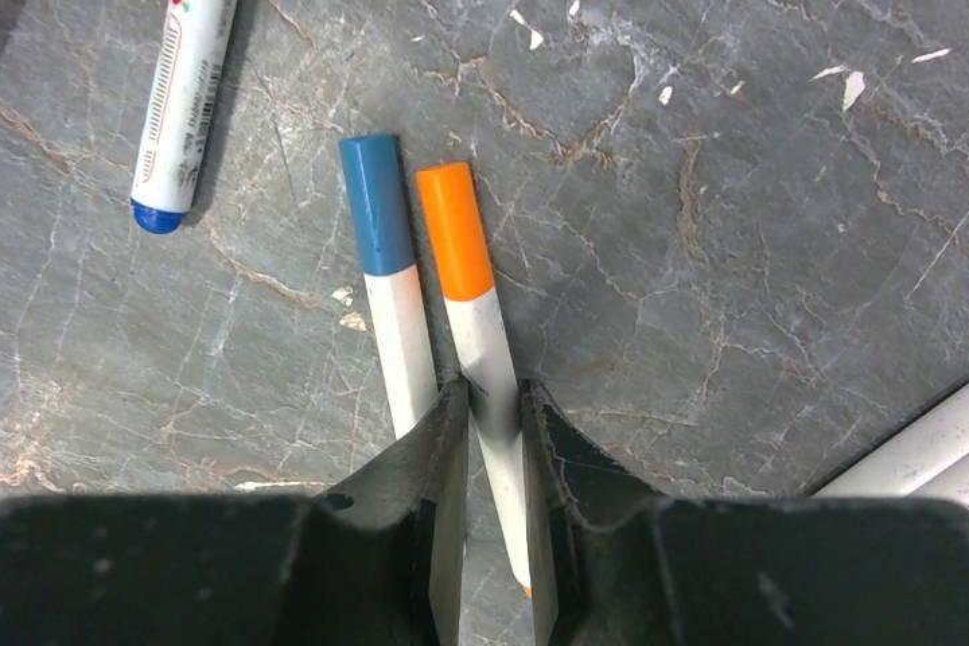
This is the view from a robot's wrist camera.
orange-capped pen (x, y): x=455, y=229
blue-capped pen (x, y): x=377, y=202
